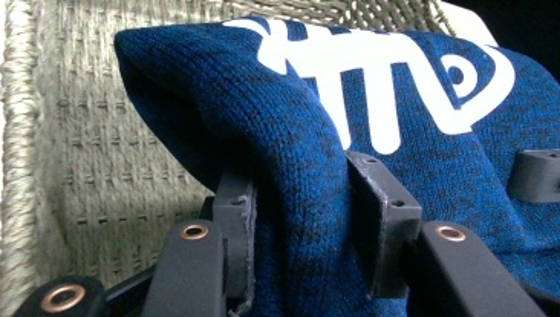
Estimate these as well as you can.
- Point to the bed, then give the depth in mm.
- bed not found
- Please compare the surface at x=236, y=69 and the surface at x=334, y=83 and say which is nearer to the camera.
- the surface at x=236, y=69
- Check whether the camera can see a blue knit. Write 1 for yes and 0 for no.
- 1
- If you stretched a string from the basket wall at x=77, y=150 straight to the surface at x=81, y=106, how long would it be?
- about 31mm
